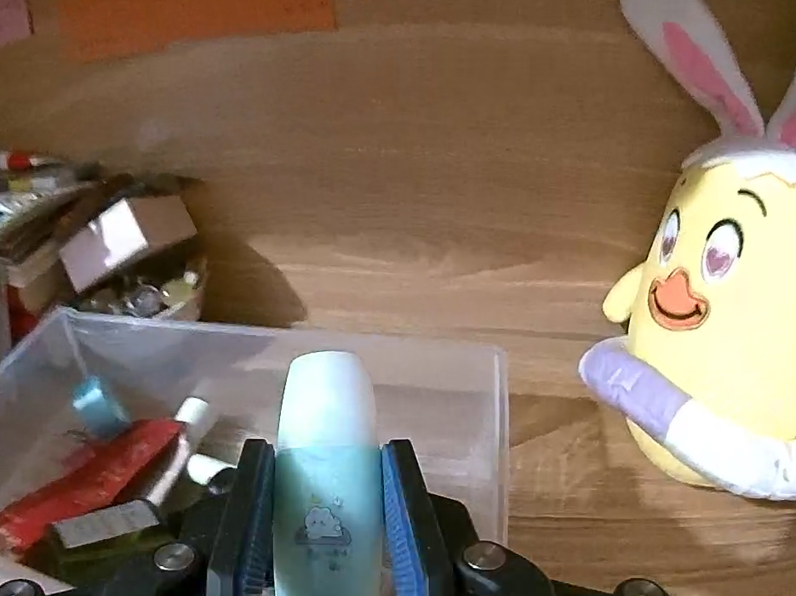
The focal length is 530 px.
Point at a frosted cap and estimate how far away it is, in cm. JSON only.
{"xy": [329, 391], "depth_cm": 12.8}
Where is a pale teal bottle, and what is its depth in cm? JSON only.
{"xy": [329, 471], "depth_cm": 11.4}
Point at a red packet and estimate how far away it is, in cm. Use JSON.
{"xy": [116, 463], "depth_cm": 26.4}
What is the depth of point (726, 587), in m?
0.177
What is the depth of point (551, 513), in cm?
23.9
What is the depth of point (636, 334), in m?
0.240
